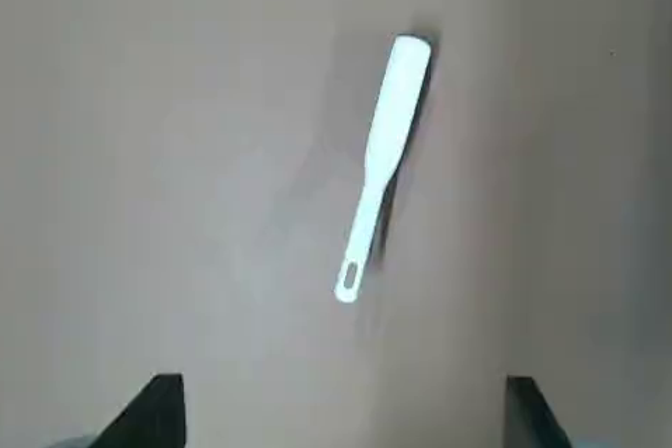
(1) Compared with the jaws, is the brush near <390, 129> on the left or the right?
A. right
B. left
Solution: A
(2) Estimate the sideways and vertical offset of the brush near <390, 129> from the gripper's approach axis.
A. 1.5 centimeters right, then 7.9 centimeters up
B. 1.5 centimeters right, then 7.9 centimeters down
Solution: A
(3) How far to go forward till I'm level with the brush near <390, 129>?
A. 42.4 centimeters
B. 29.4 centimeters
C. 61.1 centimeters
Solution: A
